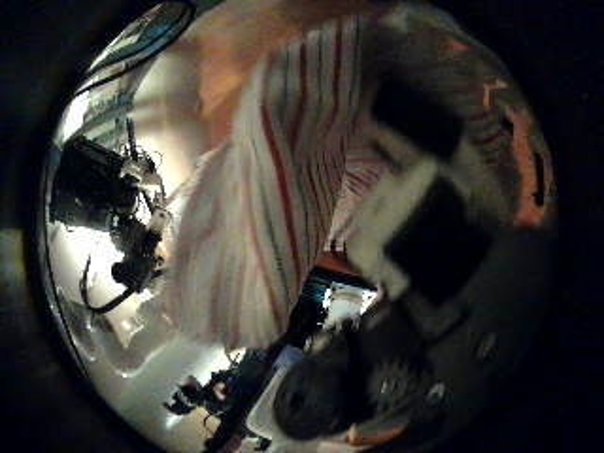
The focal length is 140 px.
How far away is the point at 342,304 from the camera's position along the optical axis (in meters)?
0.360

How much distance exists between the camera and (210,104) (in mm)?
181

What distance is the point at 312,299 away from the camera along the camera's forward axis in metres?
0.468

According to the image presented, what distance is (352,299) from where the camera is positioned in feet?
1.181

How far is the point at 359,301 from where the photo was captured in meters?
0.356

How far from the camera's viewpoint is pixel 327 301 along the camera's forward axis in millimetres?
423
